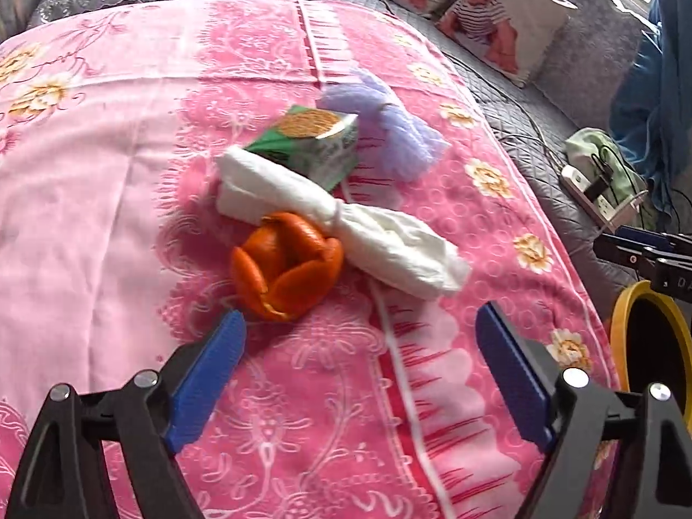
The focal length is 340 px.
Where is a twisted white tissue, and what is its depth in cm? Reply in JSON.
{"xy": [343, 226], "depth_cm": 19.4}
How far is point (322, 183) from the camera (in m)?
0.226
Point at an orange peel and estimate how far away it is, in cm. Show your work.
Pixel: (286, 267)
Edge pixels: (250, 234), (320, 302)
Span in the image = √((320 − 250)² + (302 − 234)²) = 98 px
Real span ≈ 5.2 cm
Depth = focal length × real span / span in the image = 340 × 5.2 / 98 = 18.0 cm
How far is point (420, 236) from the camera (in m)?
0.211
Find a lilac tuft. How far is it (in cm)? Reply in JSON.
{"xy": [387, 122], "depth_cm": 24.7}
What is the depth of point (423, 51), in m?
0.435
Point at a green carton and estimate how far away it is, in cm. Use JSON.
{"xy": [313, 146], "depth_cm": 21.4}
